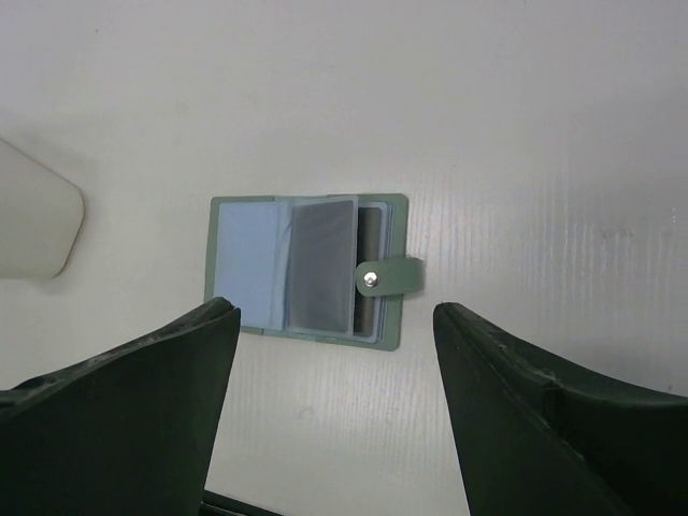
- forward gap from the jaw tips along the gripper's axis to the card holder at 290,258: 4.4 in
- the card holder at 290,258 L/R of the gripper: Left
